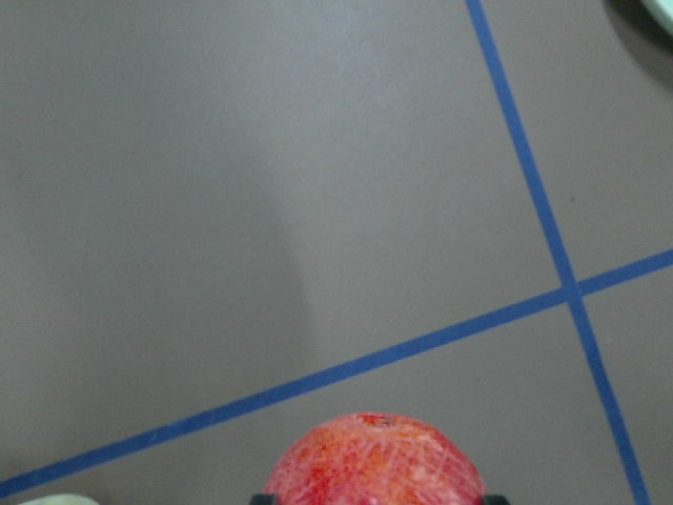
What is the depth value of the point at (x=106, y=418)? Report lengths in millimeters. Answer: 321 mm.
Estimate the real-world distance between the point at (x=536, y=134) and the point at (x=33, y=53). Report lengths in millimeters. Answer: 364 mm.
Distance between the point at (x=106, y=418) and the point at (x=151, y=241) please
Report lengths in millimeters. Answer: 121 mm.
depth of the point at (x=151, y=241)
Report lengths in millimeters. Answer: 333 mm.
Judging from the image, how far is the point at (x=462, y=258) from the point at (x=380, y=326)? Report lengths in millimeters. Answer: 74 mm.
I'd like the distance from the camera to the point at (x=536, y=134). Report lengths in millimeters. Answer: 346 mm.
Depth to the point at (x=462, y=258), please. Report lengths in millimeters. Answer: 337 mm.
